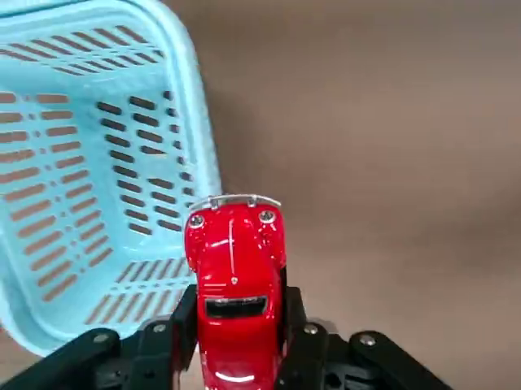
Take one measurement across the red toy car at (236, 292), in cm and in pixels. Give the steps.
Real span: about 3.5 cm
Edge pixels: (198, 292), (283, 292)
Span in pixels = 283 - 198 = 85 px
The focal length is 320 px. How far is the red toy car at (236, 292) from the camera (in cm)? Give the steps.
Distance = focal length * real span / span in pixels = 320 * 3.5 / 85 = 13.2 cm
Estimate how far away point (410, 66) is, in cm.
38.5
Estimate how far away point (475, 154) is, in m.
0.409
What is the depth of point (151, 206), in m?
0.457
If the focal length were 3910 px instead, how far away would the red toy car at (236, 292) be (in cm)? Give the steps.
Distance = focal length * real span / span in pixels = 3910 * 3.5 / 85 = 161.0 cm
